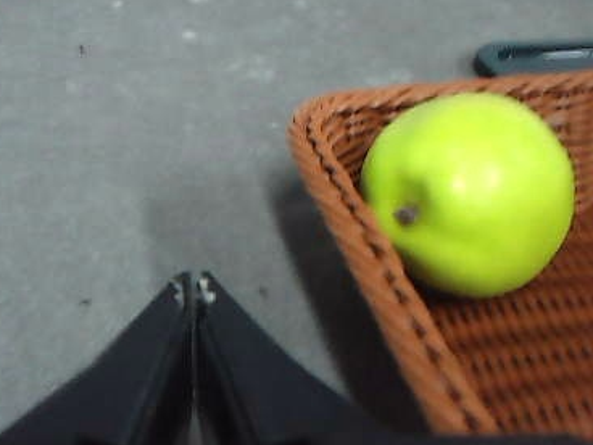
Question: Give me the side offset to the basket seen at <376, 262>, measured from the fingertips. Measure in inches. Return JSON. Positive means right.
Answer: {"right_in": 2.2}

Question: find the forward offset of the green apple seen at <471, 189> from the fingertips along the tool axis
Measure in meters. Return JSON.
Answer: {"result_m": 0.107}

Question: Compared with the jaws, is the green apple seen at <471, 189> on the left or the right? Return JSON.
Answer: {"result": "right"}

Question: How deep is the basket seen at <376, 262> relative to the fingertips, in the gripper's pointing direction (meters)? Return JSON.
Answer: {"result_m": 0.082}

